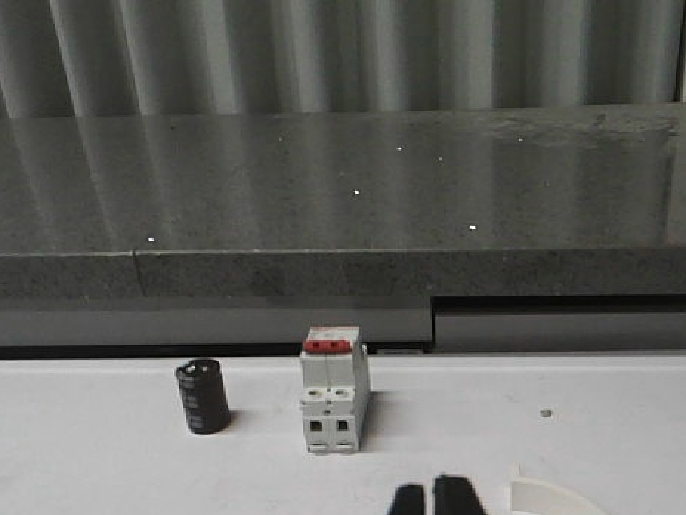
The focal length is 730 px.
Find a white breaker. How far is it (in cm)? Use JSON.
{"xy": [334, 366], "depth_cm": 47.7}
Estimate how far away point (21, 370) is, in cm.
60.9
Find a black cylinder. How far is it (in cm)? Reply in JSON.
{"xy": [200, 376], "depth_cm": 49.8}
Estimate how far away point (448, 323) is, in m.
0.60
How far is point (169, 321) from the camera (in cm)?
60.5
